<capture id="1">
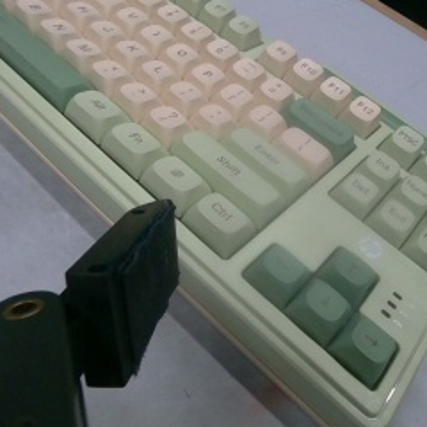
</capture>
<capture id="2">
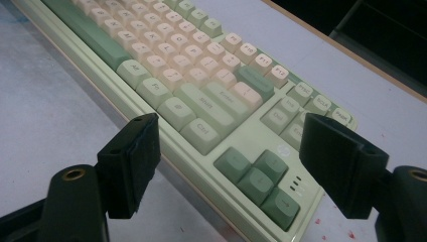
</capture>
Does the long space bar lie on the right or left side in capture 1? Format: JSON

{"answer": "left"}

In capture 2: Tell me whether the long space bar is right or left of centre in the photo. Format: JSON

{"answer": "left"}

